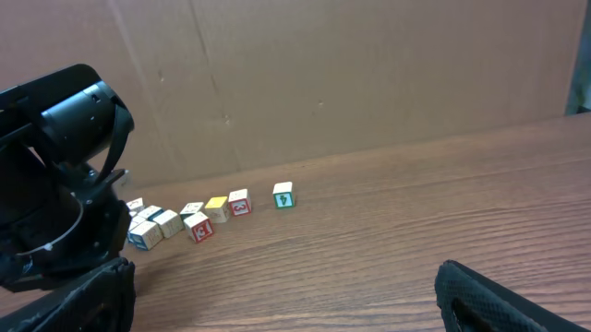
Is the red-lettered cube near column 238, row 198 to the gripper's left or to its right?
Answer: left
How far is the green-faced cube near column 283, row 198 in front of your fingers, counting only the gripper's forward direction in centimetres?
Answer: 33.8 centimetres
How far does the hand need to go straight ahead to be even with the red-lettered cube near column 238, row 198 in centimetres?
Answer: 34.1 centimetres
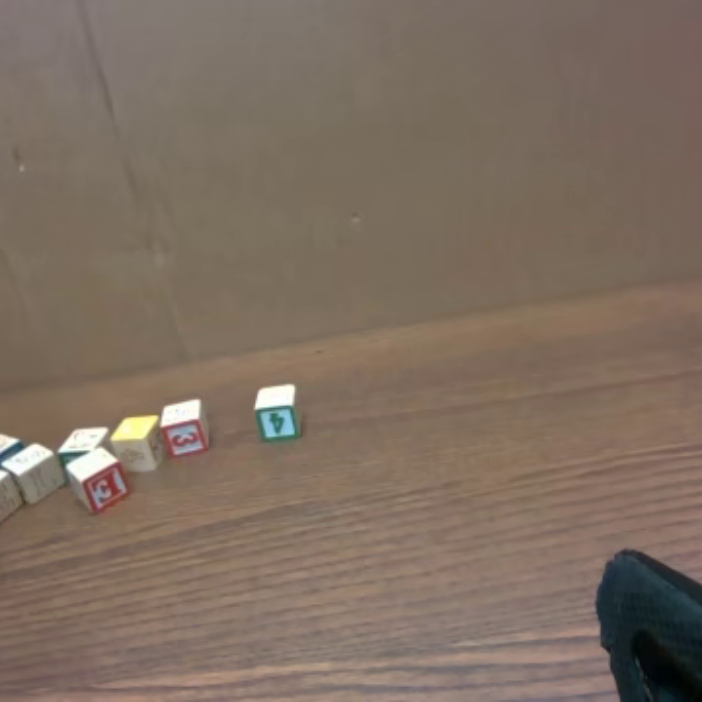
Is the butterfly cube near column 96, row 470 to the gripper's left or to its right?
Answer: left
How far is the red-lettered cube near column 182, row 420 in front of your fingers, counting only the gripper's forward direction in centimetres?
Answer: 34.2 centimetres
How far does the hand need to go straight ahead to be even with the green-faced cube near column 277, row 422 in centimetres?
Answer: 34.0 centimetres
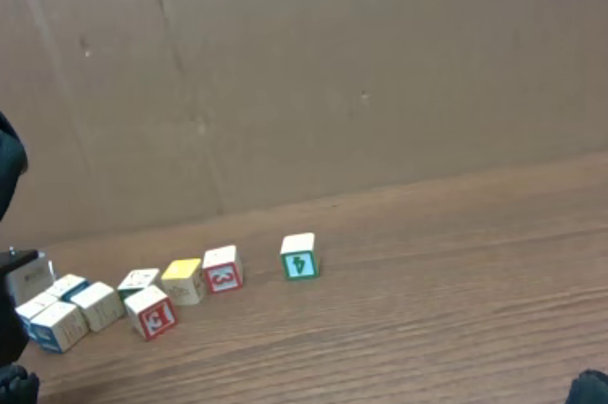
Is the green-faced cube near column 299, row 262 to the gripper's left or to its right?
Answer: left
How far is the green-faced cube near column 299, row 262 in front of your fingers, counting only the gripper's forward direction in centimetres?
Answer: 33.8 centimetres
